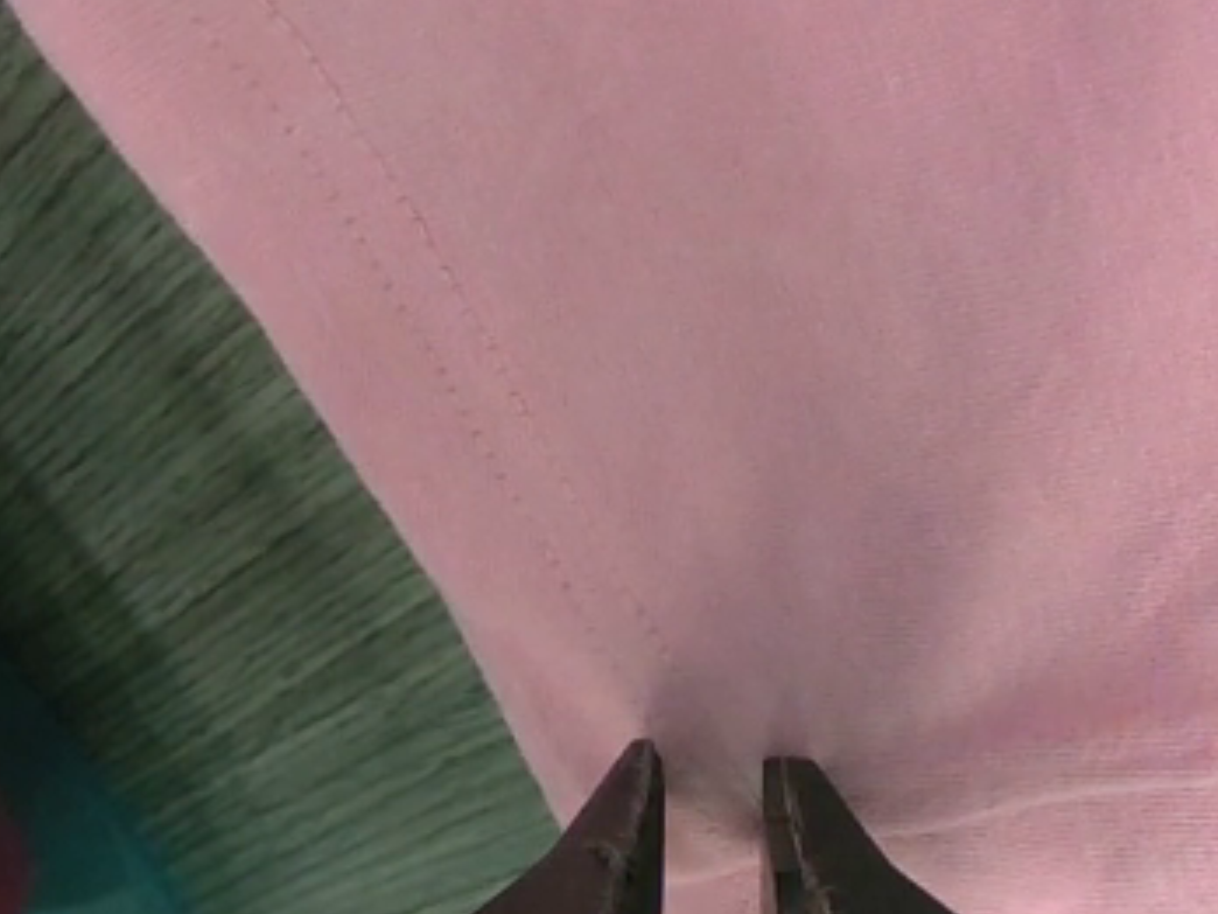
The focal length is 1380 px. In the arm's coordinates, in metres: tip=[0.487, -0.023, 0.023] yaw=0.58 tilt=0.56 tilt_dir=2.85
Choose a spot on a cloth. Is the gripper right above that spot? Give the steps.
Cloth: pixel (1142, 313)
Where the gripper would land: (747, 742)
Gap right in the image: about 0.037 m
Gap up in the image: about 0.052 m
Image right, in the arm's axes = (cos(yaw), sin(yaw)) = (cos(0.58), sin(0.58)) = (0.836, 0.548)
Image up, in the arm's axes = (-sin(yaw), cos(yaw)) = (-0.548, 0.836)
Move = gap right * image right + gap up * image up = 0.037 * (0.836, 0.548) + 0.052 * (-0.548, 0.836) = (0.002, 0.064) m
Target = tip + move = (0.487, -0.023) + (0.002, 0.064) = (0.489, 0.041) m
Length of the move = sqrt(0.002^2 + 0.064^2) = 0.064 m
Lined up (within 0.02 m)? 0.064 >= 0.02, so no
